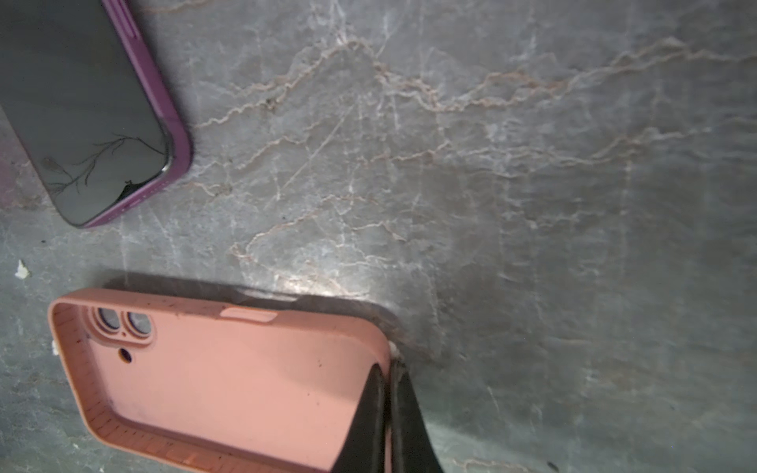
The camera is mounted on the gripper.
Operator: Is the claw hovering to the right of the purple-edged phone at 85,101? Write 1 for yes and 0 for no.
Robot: 1
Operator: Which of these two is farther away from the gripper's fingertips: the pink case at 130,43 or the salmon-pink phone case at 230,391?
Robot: The pink case.
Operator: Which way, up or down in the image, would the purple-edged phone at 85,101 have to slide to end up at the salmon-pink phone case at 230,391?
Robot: Down.
